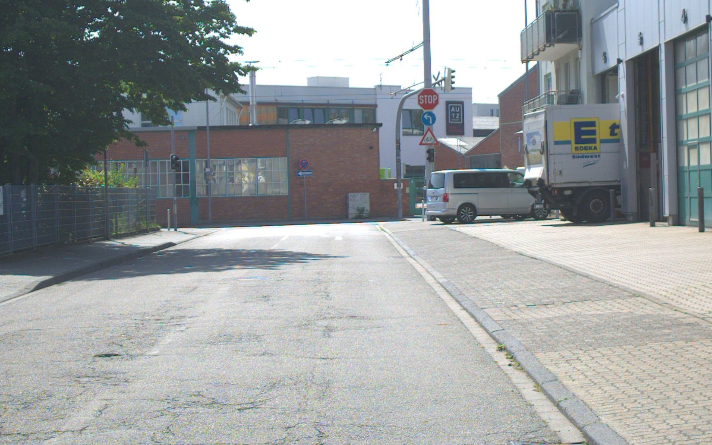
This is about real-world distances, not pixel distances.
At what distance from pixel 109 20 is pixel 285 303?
20769 millimetres

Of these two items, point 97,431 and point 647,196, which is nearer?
point 97,431

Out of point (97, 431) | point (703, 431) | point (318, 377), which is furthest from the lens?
point (318, 377)

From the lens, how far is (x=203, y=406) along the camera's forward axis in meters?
10.6

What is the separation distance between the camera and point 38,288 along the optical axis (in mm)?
23986

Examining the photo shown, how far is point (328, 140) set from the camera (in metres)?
78.9

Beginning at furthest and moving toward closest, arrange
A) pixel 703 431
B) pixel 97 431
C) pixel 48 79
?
pixel 48 79 → pixel 97 431 → pixel 703 431

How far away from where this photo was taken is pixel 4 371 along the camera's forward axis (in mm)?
12711

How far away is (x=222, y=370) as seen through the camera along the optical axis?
12.5 meters

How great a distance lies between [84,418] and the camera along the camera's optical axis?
9.96 meters

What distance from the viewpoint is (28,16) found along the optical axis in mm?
35007

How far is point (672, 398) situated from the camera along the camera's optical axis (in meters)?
10.2

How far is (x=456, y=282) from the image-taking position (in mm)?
23084

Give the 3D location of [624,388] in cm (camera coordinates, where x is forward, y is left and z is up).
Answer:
(1103, -200, -123)

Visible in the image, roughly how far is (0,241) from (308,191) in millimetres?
48902

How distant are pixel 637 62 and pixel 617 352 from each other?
31.8 meters

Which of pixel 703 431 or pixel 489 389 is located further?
pixel 489 389

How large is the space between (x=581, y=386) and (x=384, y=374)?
73.1 inches

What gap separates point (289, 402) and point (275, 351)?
331 cm

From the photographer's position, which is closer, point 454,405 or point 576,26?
point 454,405

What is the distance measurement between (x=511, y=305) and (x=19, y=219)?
15372 millimetres

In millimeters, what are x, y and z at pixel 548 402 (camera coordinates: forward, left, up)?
(10820, -1407, -1307)

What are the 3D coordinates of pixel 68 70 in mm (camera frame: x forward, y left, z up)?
(34717, 6754, 3561)
